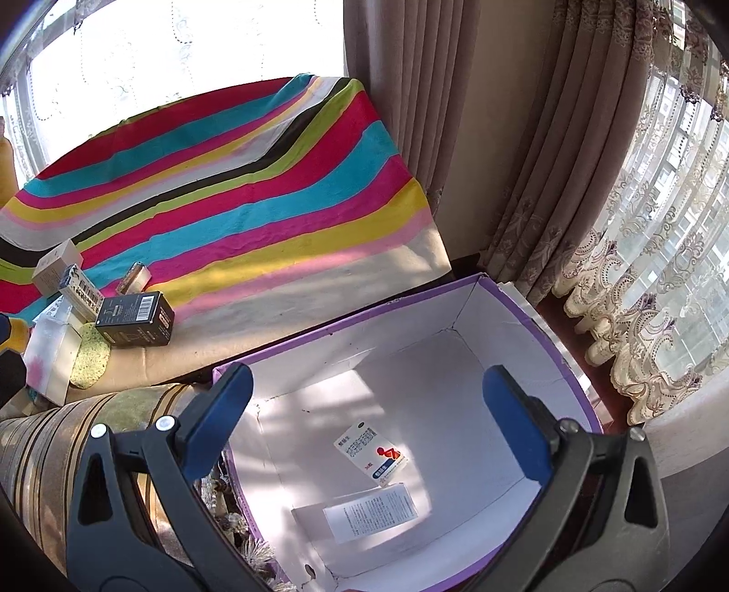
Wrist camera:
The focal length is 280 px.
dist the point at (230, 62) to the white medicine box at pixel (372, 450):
0.795 m
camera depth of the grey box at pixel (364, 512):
0.198 m
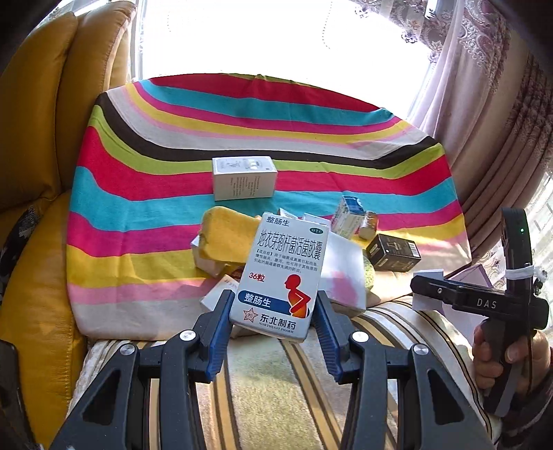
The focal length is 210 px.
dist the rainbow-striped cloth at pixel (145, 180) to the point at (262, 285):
0.331 m
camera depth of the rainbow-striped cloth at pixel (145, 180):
0.318 m
